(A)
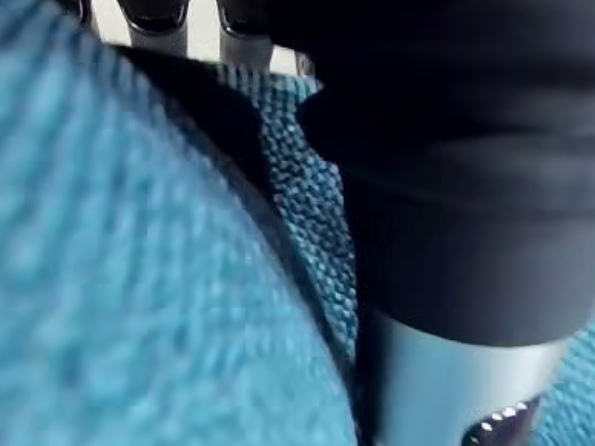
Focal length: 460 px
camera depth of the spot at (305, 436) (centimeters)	9.1
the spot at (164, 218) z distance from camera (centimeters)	6.4
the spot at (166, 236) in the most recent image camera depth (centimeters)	6.4
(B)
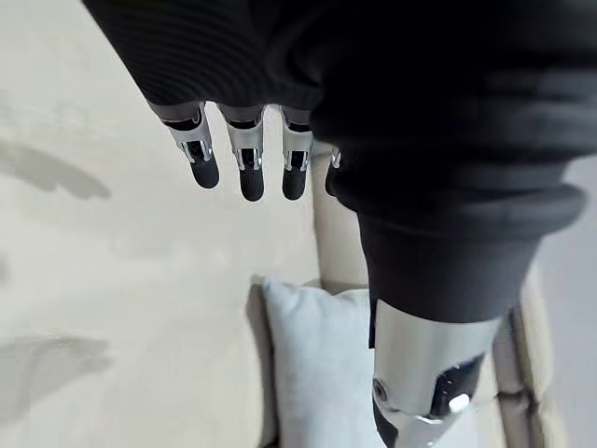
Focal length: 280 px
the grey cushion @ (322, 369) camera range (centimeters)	39.3
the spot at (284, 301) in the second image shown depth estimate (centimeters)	40.8
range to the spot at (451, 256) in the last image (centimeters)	5.6
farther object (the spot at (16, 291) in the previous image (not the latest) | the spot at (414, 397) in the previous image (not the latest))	spot at (414, 397) in the previous image (not the latest)
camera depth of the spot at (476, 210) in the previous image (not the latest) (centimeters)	7.9
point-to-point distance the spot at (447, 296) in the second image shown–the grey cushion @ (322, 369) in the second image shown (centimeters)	37.6
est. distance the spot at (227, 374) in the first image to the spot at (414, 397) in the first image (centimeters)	4.7
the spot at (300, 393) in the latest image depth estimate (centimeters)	37.9
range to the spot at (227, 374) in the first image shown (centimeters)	7.5
